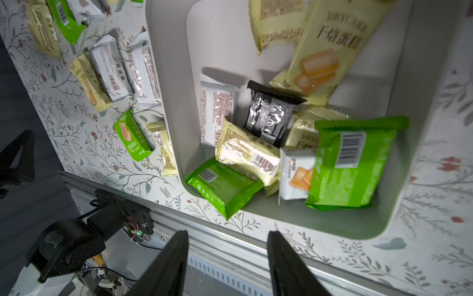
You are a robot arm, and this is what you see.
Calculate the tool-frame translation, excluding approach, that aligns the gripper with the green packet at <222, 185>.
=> left by 8 millimeters / down by 23 millimeters
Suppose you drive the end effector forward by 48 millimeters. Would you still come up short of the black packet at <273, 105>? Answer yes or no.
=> yes
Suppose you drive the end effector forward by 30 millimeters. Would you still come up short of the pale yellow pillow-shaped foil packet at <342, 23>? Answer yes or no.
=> yes
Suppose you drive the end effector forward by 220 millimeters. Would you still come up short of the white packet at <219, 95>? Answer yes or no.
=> no
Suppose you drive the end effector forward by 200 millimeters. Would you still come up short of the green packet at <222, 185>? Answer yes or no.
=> no
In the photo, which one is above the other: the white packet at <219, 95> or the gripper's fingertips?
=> the white packet at <219, 95>
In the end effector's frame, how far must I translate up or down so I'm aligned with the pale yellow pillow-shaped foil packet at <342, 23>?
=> up by 105 millimeters
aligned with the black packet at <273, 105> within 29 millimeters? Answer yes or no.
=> no
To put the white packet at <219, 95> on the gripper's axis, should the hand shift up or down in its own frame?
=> up
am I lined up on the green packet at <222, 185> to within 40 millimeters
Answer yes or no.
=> yes
